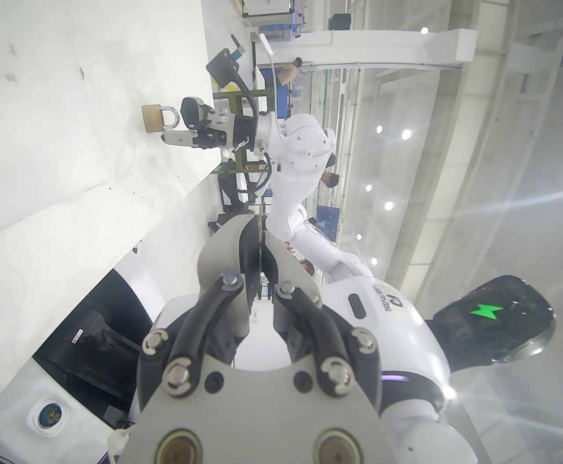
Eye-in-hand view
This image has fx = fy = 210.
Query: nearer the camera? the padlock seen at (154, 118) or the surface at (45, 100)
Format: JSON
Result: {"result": "surface at (45, 100)"}
